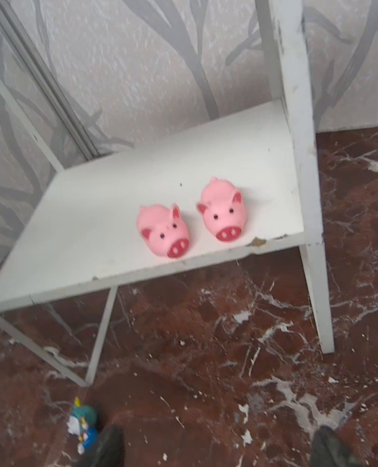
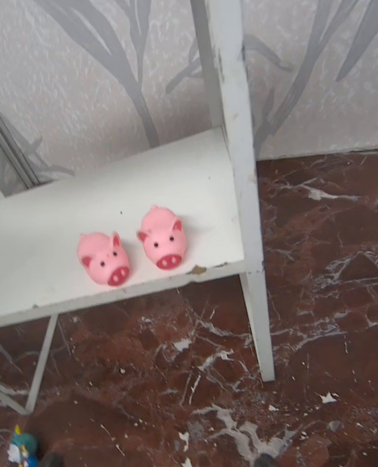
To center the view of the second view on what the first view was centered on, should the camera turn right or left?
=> left
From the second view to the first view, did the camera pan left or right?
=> left
